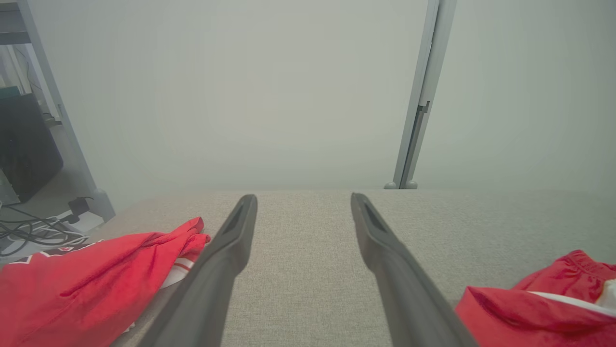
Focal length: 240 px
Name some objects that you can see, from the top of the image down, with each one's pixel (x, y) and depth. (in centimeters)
1. black power adapter: [79, 206], 98.5 cm
2. white power strip: [88, 222], 96.5 cm

